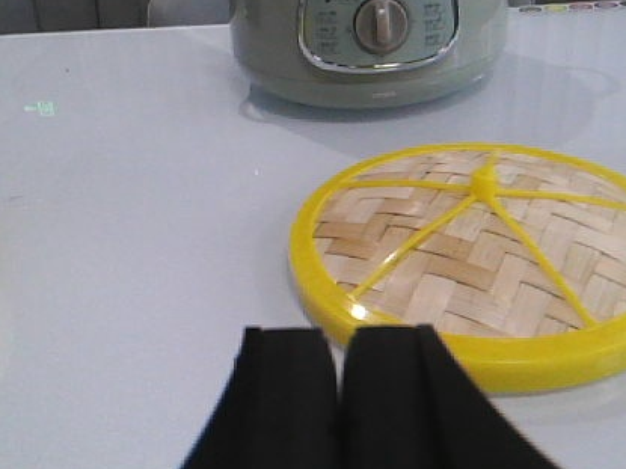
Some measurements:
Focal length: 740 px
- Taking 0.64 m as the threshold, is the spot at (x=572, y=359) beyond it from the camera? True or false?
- false
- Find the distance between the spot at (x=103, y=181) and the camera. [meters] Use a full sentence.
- The spot at (x=103, y=181) has a depth from the camera of 0.547 m.
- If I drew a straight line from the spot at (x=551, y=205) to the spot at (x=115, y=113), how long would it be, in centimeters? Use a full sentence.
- The distance from the spot at (x=551, y=205) to the spot at (x=115, y=113) is 40.2 cm.
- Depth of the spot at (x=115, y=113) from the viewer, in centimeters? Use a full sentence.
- In camera coordinates, the spot at (x=115, y=113) has a depth of 65.2 cm.
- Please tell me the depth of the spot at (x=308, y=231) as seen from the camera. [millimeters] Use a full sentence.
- Seen from the camera, the spot at (x=308, y=231) lies at a depth of 431 mm.
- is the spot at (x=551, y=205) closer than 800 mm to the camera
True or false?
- true
